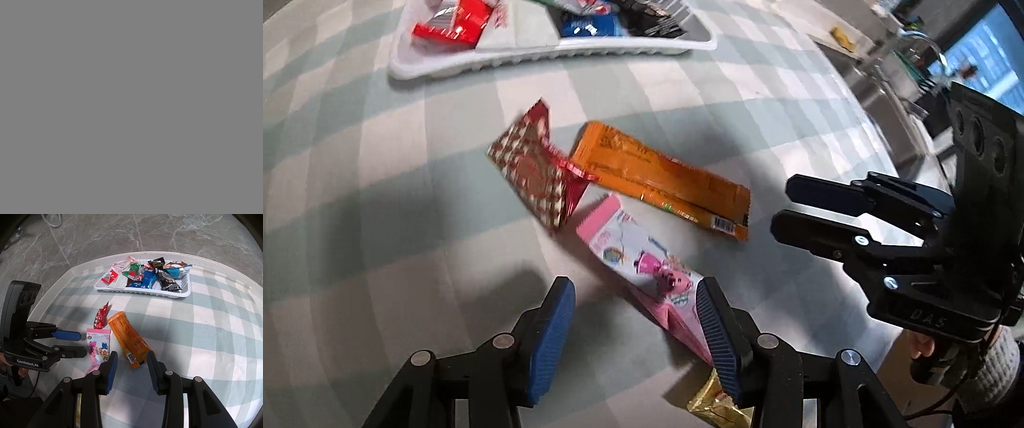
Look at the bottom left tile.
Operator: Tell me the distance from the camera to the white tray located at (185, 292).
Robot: Approx. 18.4 cm
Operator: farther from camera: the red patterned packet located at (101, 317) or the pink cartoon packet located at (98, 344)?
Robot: The red patterned packet
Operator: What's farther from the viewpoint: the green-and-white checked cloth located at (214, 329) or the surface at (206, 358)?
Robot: The green-and-white checked cloth located at (214, 329)
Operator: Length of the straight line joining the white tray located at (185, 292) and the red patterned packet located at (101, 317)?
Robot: Approx. 18.9 cm
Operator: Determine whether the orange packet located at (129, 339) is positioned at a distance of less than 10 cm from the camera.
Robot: No
